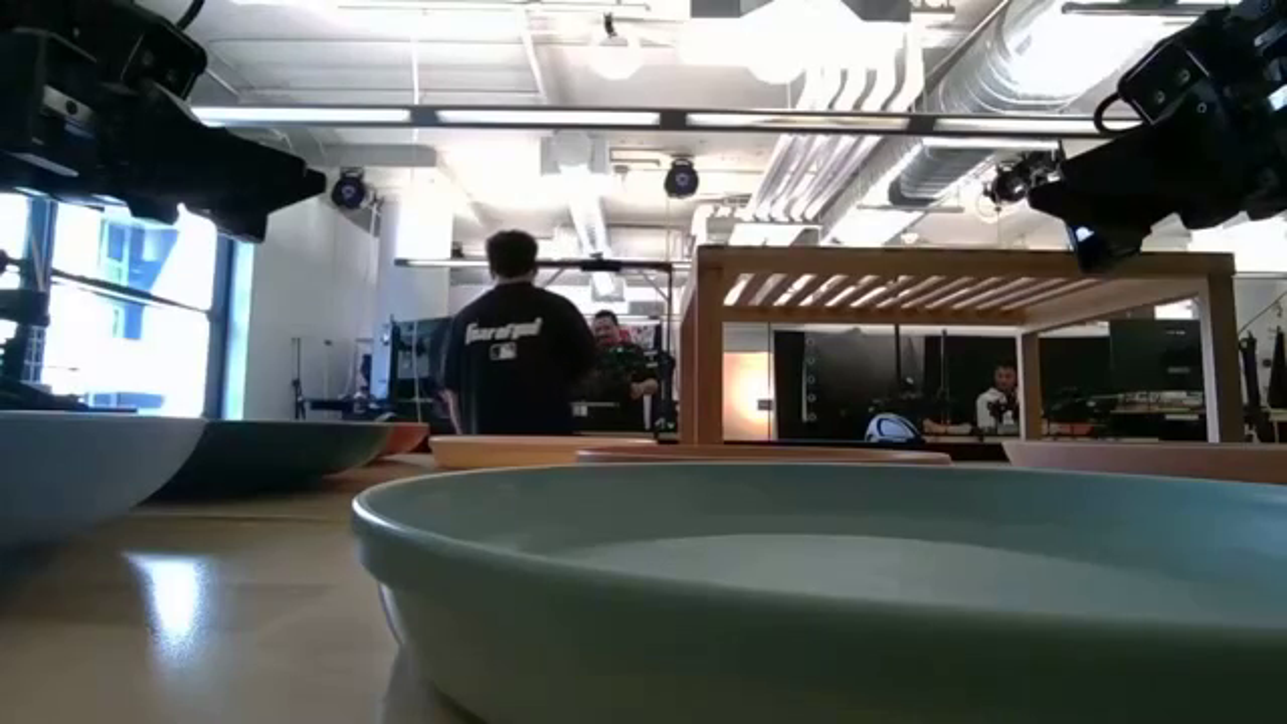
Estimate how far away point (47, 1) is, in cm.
36.9
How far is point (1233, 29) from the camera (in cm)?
35.5
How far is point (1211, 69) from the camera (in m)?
0.367
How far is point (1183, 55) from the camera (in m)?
0.377
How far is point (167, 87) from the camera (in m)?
0.385
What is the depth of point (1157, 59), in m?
0.391
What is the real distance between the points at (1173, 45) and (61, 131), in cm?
59.2
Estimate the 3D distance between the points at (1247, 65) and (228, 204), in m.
0.583
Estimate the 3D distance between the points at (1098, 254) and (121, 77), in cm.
61.4
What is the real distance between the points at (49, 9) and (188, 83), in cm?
7.0
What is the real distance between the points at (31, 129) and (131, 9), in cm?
11.3
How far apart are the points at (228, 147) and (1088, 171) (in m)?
0.461
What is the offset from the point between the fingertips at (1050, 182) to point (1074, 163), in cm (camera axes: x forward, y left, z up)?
-1.4, -0.4, 0.6
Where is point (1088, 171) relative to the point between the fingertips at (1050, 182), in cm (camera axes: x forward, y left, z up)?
-1.7, -1.0, 0.1
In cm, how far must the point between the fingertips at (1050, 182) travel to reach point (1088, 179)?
2.0
